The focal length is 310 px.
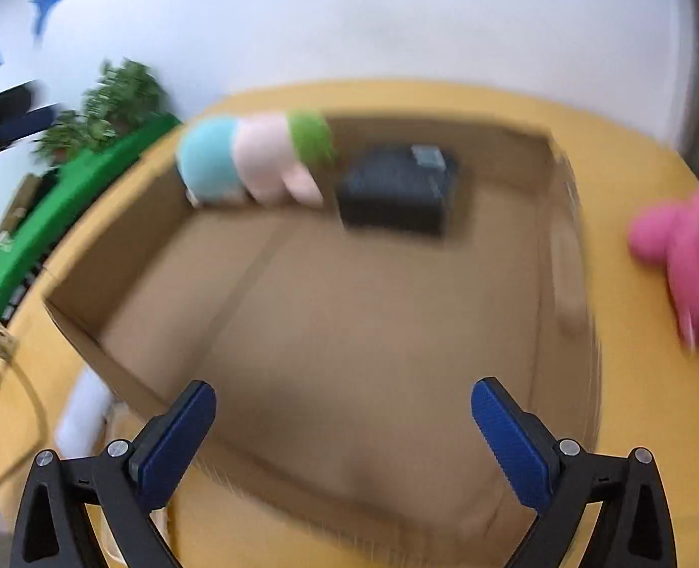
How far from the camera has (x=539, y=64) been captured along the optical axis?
16.81 inches

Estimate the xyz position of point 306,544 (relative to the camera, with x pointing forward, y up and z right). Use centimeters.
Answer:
(13.4, -15.4, -2.5)

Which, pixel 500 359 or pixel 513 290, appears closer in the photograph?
pixel 500 359

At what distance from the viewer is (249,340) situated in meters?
0.226

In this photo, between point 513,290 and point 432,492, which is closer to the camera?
point 432,492

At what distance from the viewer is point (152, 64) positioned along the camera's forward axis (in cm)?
74.2

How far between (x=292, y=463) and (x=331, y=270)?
15.3 cm

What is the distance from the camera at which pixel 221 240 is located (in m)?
0.306

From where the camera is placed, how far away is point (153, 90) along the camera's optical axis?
0.815 meters

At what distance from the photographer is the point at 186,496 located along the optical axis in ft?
0.514

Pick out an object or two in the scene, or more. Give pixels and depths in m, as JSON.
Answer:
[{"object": "pastel plush", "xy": [256, 157], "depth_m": 0.250}, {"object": "black case", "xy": [397, 192], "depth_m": 0.232}]

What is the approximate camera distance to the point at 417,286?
0.230 meters

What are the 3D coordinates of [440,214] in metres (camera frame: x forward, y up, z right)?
(0.226, 0.054, 0.070)

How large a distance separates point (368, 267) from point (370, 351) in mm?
75

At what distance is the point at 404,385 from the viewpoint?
18.6cm

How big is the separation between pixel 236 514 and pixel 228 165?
0.940 ft

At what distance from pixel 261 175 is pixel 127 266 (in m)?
0.195
